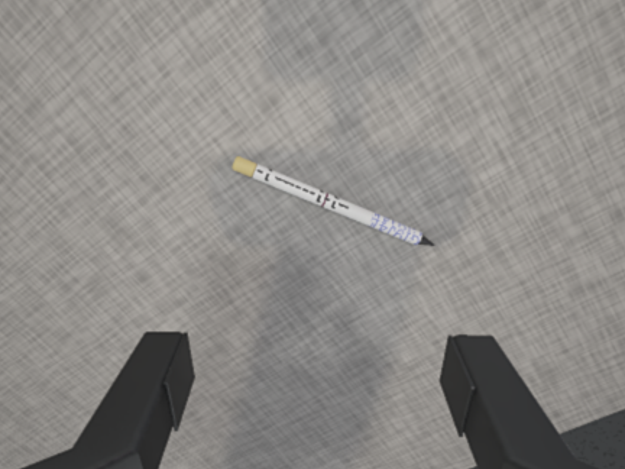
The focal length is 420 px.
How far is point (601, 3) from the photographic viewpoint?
0.736ft

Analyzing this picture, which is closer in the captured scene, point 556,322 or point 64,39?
point 64,39

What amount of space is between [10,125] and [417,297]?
0.287 meters

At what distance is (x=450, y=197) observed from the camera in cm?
26.7

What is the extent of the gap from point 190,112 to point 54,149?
9.3 centimetres

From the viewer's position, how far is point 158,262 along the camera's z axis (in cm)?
29.0

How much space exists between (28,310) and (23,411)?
111mm

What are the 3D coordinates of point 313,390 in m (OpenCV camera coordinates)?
(0.001, 0.124, 0.332)

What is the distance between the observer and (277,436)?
1.160 feet

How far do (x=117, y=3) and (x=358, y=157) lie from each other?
0.522ft

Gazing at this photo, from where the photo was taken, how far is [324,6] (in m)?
0.227

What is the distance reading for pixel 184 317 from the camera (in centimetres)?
30.8

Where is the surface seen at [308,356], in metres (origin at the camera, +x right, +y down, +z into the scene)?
(-0.003, 0.094, 0.319)

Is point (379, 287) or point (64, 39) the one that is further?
point (379, 287)

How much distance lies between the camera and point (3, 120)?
25.4cm

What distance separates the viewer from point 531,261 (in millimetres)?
283

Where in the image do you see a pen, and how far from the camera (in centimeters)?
[329,201], 26.0 centimeters
